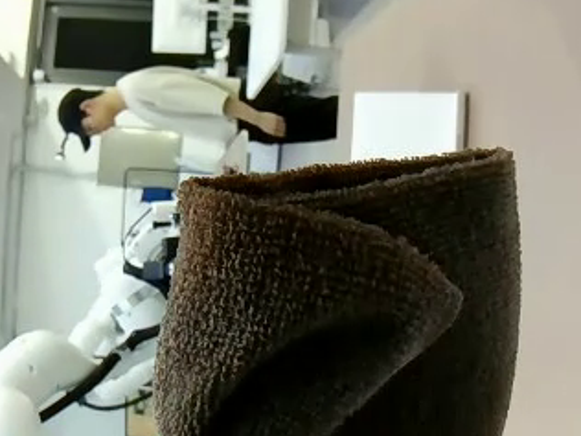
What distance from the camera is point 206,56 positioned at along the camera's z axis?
5.033m

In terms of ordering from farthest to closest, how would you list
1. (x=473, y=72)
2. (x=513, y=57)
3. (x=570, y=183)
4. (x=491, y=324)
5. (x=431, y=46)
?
1. (x=431, y=46)
2. (x=473, y=72)
3. (x=513, y=57)
4. (x=570, y=183)
5. (x=491, y=324)

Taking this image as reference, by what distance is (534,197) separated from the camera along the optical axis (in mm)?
508

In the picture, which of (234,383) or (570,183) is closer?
(234,383)

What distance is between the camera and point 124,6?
534.9 cm

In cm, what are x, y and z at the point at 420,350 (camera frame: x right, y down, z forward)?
(2.4, 2.4, 12.0)

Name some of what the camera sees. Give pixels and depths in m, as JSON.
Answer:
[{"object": "brown cloth", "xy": [331, 321], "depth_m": 0.114}]

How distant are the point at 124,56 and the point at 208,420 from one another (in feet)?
18.503

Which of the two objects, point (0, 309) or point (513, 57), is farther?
point (0, 309)

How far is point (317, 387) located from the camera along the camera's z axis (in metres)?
0.115

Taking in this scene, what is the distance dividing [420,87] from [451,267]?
0.664 metres

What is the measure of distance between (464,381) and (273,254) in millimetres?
52

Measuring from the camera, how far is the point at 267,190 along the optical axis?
12.3 cm

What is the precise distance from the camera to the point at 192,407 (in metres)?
0.114

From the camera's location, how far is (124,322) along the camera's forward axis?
1.057 m

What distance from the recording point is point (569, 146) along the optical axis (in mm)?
463

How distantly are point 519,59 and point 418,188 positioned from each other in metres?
0.463

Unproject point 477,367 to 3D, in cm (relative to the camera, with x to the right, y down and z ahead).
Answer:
(3.9, 3.0, 13.4)
